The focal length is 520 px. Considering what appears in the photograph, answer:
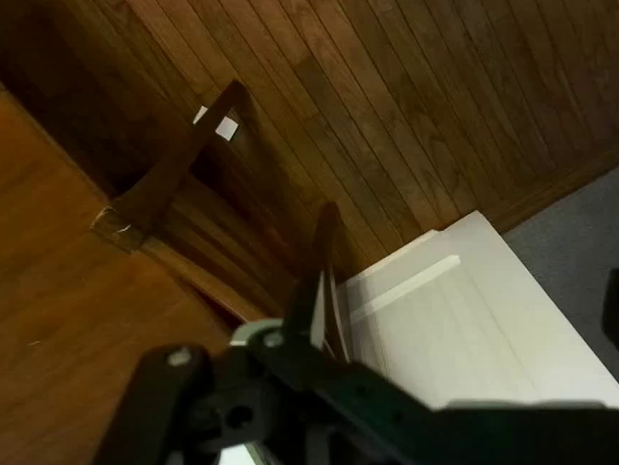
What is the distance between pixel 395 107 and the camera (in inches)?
50.35

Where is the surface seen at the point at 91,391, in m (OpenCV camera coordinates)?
(-0.270, 0.198, 0.692)

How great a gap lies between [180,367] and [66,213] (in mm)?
550

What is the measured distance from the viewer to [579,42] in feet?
4.003

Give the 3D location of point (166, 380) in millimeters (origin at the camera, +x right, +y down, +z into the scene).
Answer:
(-27, 28, 105)

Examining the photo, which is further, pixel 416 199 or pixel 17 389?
pixel 416 199

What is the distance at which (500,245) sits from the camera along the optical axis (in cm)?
118.2

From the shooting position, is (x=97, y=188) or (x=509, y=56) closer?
(x=97, y=188)

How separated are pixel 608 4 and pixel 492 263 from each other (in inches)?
27.14

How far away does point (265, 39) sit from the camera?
1220 millimetres

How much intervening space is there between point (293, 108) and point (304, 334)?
120.3cm

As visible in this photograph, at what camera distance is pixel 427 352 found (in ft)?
3.373

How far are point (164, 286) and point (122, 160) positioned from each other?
2.621 feet

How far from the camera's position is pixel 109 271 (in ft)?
2.057

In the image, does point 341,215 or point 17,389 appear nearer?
point 17,389

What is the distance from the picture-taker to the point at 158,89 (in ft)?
4.165

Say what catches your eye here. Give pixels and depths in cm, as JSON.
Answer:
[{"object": "chair", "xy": [164, 174], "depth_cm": 64.3}]

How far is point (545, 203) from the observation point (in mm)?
1383
